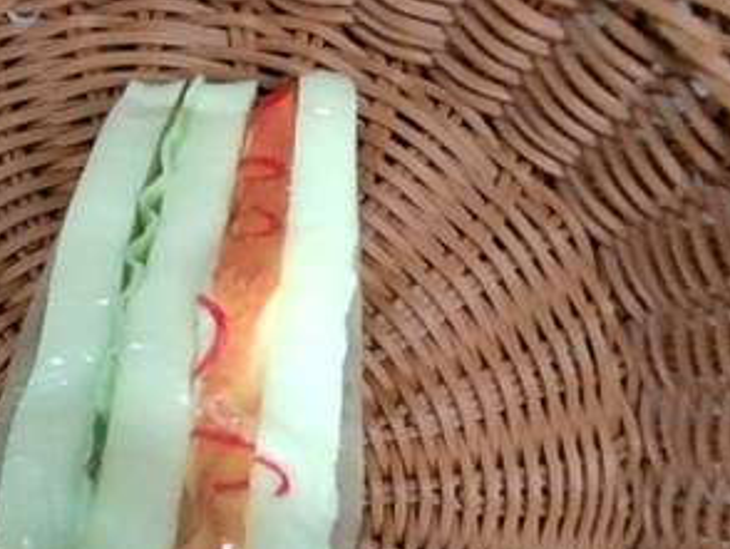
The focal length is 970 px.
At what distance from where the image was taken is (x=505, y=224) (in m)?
0.212

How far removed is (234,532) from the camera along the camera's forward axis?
129mm

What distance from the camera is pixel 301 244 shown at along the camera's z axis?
162 millimetres

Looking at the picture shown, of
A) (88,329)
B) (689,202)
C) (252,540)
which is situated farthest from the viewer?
(689,202)

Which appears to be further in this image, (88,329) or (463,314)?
(463,314)

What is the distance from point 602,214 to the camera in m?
0.208

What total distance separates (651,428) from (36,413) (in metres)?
0.137

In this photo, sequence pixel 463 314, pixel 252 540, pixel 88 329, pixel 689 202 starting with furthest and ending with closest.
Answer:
1. pixel 463 314
2. pixel 689 202
3. pixel 88 329
4. pixel 252 540

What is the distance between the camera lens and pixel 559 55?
0.187 metres

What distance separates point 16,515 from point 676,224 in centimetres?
13.6

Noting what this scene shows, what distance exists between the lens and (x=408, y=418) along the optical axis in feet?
0.704

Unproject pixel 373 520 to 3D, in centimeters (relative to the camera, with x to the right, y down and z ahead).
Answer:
(0.2, 5.6, 21.6)

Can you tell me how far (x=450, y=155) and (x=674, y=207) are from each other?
0.152 ft

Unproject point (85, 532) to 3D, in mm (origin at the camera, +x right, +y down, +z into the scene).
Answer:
(-39, 36, 127)

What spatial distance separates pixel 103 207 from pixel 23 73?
51 millimetres

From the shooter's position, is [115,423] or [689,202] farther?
[689,202]

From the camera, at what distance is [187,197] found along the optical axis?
0.550 feet

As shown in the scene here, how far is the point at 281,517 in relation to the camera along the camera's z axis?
0.132m

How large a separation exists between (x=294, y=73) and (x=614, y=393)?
0.325ft

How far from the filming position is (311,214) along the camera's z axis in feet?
0.545

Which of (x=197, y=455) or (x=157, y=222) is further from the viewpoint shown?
(x=157, y=222)

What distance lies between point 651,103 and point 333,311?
0.073 meters

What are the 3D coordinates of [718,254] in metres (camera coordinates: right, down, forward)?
(0.067, -0.003, 0.193)
